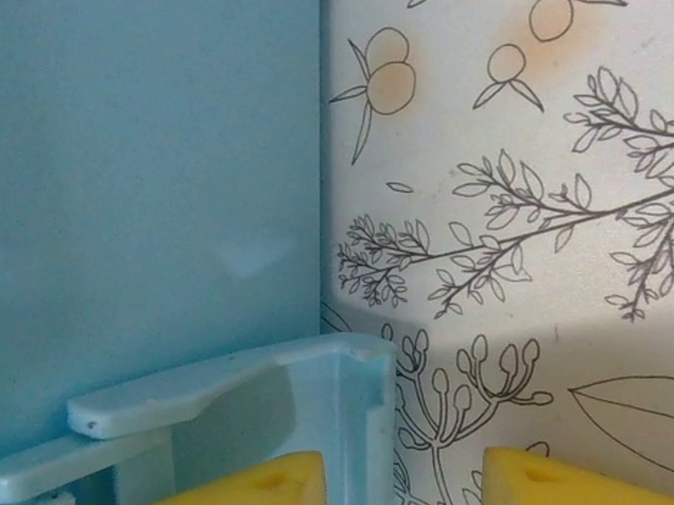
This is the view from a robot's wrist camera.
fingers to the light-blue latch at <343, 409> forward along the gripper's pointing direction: 1.2cm
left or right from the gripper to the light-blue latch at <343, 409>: left
